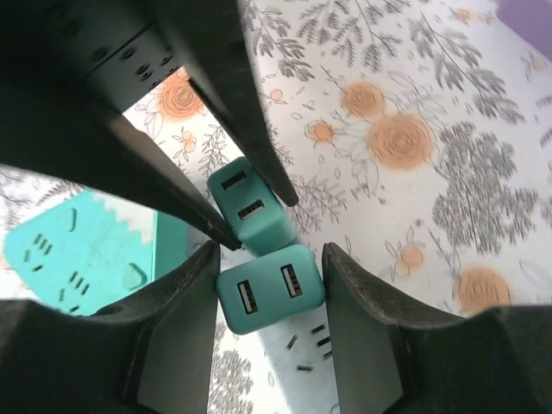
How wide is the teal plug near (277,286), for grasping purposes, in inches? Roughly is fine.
1 in

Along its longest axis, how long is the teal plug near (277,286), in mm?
38 mm

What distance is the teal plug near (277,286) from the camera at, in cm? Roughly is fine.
12 cm

